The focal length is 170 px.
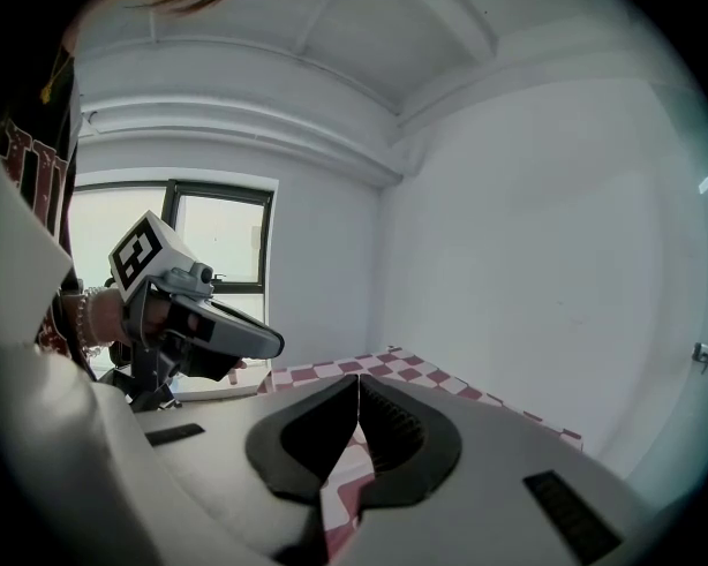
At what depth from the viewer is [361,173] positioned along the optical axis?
1471mm

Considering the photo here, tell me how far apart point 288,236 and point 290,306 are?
568 millimetres

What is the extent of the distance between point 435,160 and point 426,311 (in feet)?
4.18

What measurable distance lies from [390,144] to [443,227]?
1297 mm

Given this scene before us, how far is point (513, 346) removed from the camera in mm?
757

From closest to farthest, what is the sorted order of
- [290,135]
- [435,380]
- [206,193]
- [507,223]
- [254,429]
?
[254,429] < [435,380] < [507,223] < [290,135] < [206,193]

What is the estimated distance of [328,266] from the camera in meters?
1.55

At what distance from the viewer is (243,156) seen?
1030 mm

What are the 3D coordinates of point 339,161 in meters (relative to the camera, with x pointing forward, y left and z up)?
(1.297, 0.125, 1.023)

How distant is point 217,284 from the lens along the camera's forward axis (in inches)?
51.24

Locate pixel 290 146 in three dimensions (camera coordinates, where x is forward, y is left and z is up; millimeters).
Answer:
(1077, 485, 1026)

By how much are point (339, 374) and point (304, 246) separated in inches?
43.77

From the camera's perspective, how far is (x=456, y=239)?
1.10 meters

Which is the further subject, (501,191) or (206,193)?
(206,193)

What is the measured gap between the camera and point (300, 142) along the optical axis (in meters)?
1.03

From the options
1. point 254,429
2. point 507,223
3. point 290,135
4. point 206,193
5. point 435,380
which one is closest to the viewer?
point 254,429

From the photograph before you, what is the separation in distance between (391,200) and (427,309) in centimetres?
112.8

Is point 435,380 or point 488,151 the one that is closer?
point 435,380

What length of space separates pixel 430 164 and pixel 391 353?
1521mm

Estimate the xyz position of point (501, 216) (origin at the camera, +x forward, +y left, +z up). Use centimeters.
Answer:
(83.7, -90.1, 41.7)

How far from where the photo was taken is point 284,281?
1353mm

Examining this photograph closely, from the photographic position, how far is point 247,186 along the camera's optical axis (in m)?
1.26

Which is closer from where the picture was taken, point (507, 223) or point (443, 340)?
point (507, 223)
